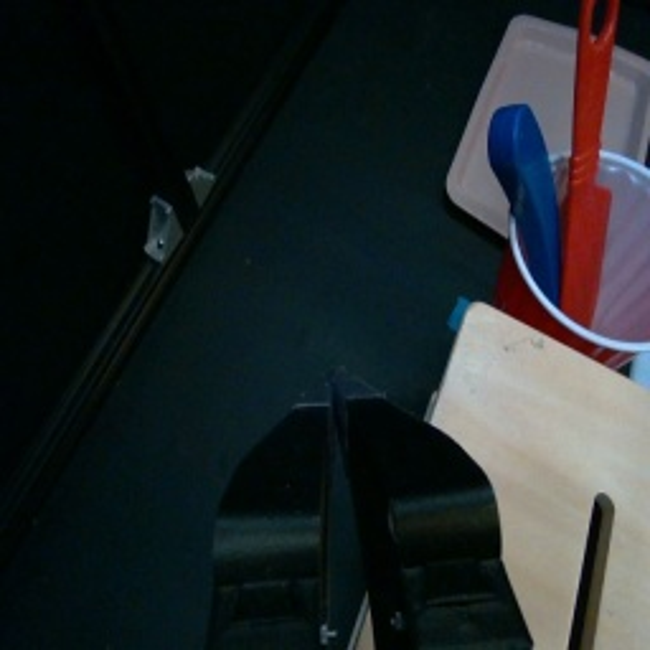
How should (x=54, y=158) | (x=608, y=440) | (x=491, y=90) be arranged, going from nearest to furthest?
(x=608, y=440) < (x=54, y=158) < (x=491, y=90)

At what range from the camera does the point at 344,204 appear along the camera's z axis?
1.370ft

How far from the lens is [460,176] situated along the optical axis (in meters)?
0.410

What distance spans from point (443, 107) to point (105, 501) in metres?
0.455

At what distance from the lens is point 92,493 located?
325mm

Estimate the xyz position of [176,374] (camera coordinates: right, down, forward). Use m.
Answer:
(-0.137, 0.030, 0.358)

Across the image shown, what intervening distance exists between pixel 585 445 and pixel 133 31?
14.08 inches

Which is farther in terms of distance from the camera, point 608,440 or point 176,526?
point 176,526

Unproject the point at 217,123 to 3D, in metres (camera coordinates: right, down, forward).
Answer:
(-0.115, -0.162, 0.411)

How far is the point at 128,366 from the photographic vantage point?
0.363 m

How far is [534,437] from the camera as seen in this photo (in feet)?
0.653

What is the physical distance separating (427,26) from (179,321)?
41.1 cm

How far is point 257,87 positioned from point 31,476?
362 mm

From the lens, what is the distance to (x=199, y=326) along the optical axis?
14.73 inches

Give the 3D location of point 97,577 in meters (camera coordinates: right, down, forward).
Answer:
(-0.178, 0.143, 0.303)

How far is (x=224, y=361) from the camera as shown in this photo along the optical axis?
0.361 metres

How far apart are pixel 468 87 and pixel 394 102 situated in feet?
0.294

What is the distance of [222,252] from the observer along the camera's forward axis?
0.402 m

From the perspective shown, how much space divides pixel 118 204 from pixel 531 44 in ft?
1.556

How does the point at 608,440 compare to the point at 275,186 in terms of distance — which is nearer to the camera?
the point at 608,440

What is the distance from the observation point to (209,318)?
37.7cm

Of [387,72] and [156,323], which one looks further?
[387,72]

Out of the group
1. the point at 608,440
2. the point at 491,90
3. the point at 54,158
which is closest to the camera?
the point at 608,440
